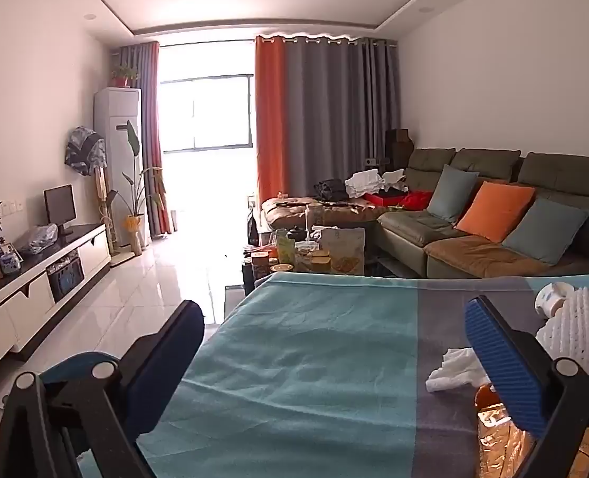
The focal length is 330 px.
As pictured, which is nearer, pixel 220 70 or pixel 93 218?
pixel 93 218

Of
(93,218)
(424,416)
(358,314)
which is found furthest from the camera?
(93,218)

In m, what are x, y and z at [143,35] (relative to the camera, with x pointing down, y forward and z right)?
(-2.116, 2.718, -1.719)

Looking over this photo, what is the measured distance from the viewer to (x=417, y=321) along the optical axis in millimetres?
337

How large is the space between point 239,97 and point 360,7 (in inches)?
66.72

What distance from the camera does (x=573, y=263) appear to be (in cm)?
107.8

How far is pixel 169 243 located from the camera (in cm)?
328.8

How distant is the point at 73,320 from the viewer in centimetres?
167.5

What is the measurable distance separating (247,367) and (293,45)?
3731 mm

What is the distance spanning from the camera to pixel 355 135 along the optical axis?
141.23 inches

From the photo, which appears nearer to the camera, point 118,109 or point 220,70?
point 118,109

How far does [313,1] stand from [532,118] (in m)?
2.226

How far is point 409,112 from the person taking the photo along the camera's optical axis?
3317 millimetres

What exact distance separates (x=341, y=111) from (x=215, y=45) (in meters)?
1.713

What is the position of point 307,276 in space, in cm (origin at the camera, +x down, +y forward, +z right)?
(5.6, 47.7, 1.9)

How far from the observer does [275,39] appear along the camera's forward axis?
3.168m

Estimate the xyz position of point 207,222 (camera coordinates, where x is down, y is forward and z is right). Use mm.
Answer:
(-189, 3825, -1049)

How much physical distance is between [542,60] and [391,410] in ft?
7.638

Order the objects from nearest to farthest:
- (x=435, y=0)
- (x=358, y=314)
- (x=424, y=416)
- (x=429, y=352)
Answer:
(x=424, y=416)
(x=429, y=352)
(x=358, y=314)
(x=435, y=0)

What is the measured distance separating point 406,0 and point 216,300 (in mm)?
3100

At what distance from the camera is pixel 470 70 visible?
2193 mm

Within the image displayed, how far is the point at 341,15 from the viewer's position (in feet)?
9.135

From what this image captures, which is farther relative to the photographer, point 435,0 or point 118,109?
point 118,109
